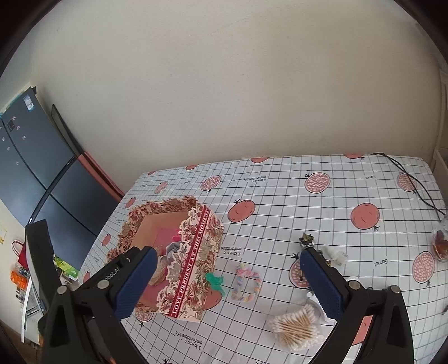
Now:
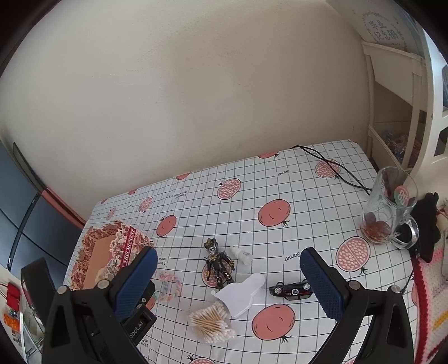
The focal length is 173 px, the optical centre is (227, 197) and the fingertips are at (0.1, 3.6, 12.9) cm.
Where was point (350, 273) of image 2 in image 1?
[420, 284]
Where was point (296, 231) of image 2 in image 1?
[385, 238]
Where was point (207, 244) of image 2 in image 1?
[305, 239]
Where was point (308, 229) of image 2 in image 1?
[394, 237]
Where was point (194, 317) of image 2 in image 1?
[281, 321]
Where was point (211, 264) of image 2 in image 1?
[315, 262]
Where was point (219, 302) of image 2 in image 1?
[311, 305]
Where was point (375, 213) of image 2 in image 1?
[443, 232]
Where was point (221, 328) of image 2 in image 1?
[312, 334]
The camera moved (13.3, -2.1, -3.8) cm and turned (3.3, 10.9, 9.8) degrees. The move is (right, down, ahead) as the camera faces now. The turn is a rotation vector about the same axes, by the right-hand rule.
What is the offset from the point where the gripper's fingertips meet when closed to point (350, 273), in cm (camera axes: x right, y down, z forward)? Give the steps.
In image 1: (420, 284)
Lens distortion: too large to triangulate
Depth by eye ≈ 21.3 cm
Right of the camera ≈ 20.5 cm
Down from the camera ≈ 12.6 cm
From the fingertips = (right, down, depth) − fingertips = (20.5, 12.6, 21.3) − (0.1, 3.6, 12.9) = (20.4, 9.0, 8.4) cm
Would the fingertips close on that exact spot? no
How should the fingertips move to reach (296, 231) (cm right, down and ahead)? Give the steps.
In image 1: (385, 238)
Lens distortion: too large to triangulate
Depth by eye ≈ 30.6 cm
Right of the camera ≈ 13.2 cm
Down from the camera ≈ 6.4 cm
From the fingertips = (right, down, depth) − fingertips = (13.2, 6.4, 30.6) − (0.1, 3.6, 12.9) = (13.1, 2.8, 17.7) cm
Would the fingertips close on that exact spot? no
